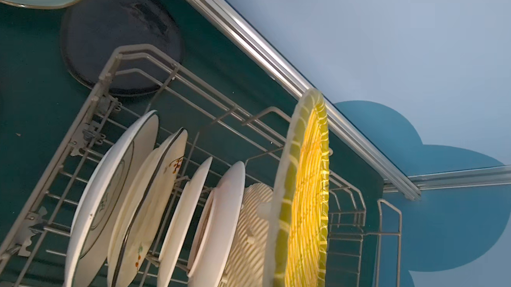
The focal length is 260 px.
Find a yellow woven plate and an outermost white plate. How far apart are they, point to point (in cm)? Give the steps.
Yellow woven plate: pixel (306, 282), depth ≈ 17.9 cm
Outermost white plate: pixel (97, 210), depth ≈ 20.4 cm
Difference across the image ≈ 16.5 cm
Depth difference = 20.4 - 17.9 = 2.5 cm
Distance = sqrt(difference across the image^2 + depth difference^2) = sqrt(16.5^2 + 2.5^2) = 16.7 cm
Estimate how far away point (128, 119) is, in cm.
41.3
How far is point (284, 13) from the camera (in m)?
0.47
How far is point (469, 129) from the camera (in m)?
0.59
